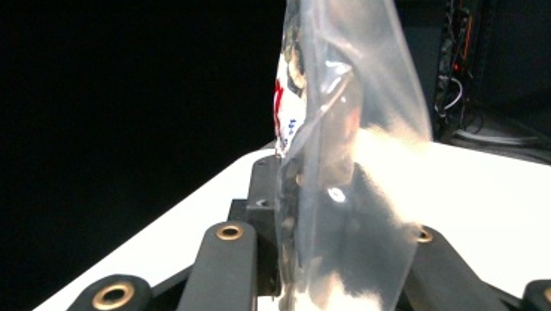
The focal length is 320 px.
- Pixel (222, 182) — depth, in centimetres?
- 26cm
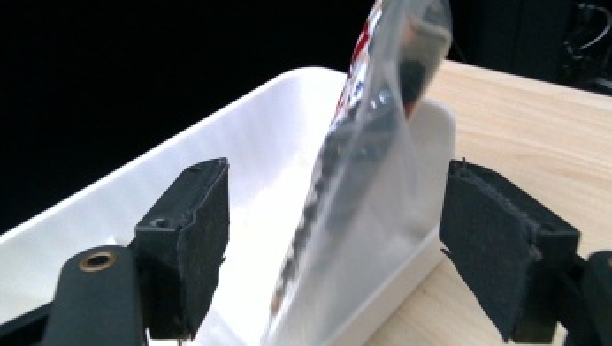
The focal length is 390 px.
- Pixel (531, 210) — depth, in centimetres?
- 7cm
